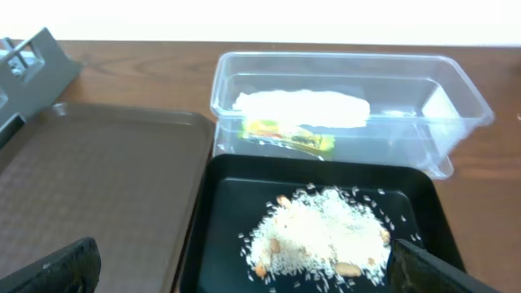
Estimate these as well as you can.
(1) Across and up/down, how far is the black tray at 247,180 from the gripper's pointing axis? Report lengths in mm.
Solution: right: 8 mm, down: 122 mm
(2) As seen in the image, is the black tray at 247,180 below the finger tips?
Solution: no
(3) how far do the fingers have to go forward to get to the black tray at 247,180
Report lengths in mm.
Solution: 275 mm
